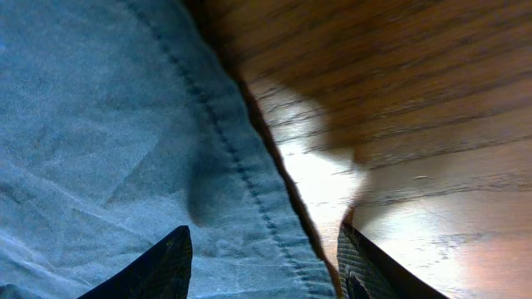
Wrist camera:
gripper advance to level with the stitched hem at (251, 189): 10 millimetres.
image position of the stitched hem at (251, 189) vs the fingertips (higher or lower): Higher.
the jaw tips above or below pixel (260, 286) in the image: Above.
